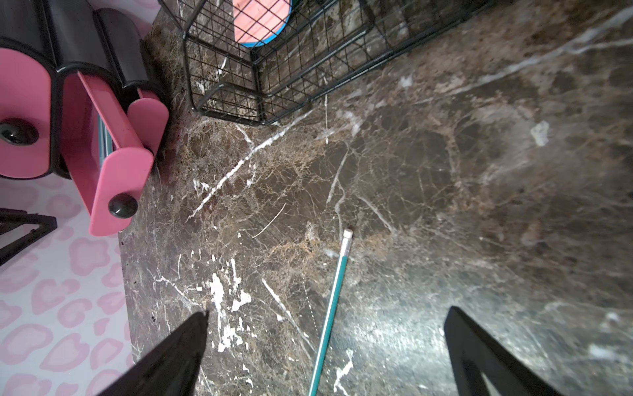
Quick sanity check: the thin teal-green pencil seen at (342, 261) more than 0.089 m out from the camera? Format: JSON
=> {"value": true}
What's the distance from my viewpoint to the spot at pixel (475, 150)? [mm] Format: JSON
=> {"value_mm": 129}
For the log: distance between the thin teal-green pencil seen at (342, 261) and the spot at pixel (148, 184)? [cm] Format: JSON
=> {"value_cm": 44.7}
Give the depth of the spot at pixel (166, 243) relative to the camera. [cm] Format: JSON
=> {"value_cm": 40.6}
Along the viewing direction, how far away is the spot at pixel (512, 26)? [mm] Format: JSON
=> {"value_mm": 117}
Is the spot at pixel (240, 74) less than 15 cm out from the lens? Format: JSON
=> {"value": false}
